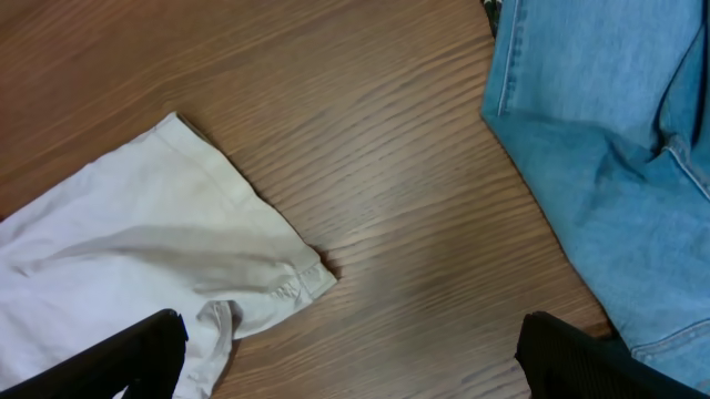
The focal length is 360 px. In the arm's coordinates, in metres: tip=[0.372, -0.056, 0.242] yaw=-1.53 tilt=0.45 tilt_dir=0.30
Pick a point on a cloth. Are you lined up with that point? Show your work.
Cloth: pixel (153, 236)
Spot straight below the gripper: (384, 235)
Error right in the image ≈ -0.243 m
Error up in the image ≈ -0.006 m
Image right, in the arm's axes = (cos(yaw), sin(yaw)) = (cos(-1.53), sin(-1.53)) = (0.041, -0.999)
Image up, in the arm's axes = (-sin(yaw), cos(yaw)) = (0.999, 0.041)
Move = error right × image right + error up × image up = -0.243 × (0.041, -0.999) + (-0.006) × (0.999, 0.041) = (-0.016, 0.243) m
Goal = tip + move = (0.372, -0.056) + (-0.016, 0.243) = (0.356, 0.187) m
Length of the move = √((-0.016)² + 0.243²) = 0.244 m
Lined up (within 0.02 m)? 0.244 ≥ 0.02, so no
